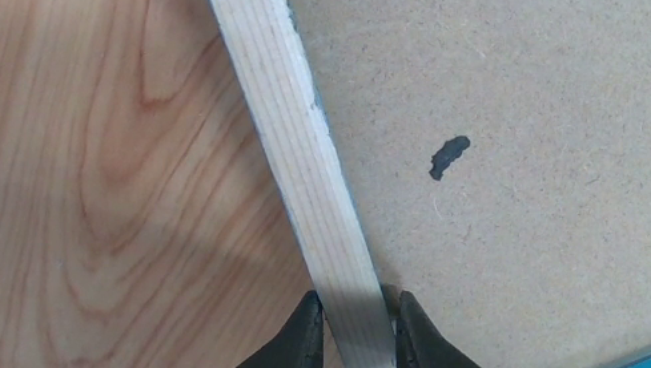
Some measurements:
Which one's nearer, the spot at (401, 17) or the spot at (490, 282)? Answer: the spot at (401, 17)
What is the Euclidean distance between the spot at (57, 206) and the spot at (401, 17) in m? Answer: roughly 0.090 m
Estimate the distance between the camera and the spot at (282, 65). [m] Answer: roughly 0.120 m
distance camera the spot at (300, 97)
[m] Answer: roughly 0.122 m
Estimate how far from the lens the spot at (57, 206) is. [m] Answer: roughly 0.139 m
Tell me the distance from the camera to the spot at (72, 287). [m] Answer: roughly 0.145 m
